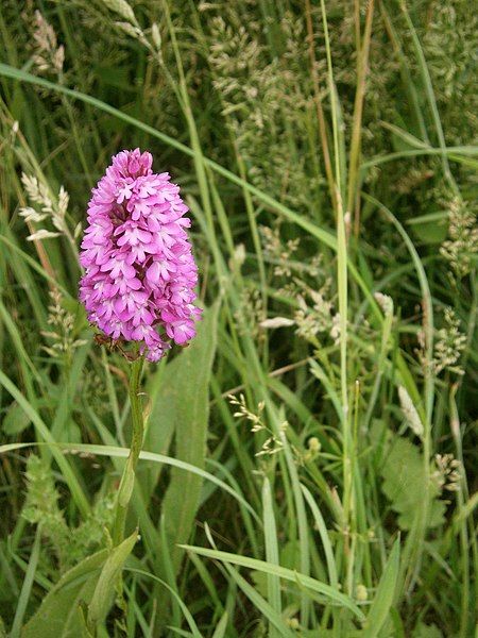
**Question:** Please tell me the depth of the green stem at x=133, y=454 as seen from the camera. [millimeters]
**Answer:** Roughly 396 millimeters from the viewpoint.

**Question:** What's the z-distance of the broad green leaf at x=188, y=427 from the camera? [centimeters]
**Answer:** It's roughly 50.4 centimeters from the lens.

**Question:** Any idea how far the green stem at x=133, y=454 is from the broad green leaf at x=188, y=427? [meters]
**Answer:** It's about 0.109 meters.

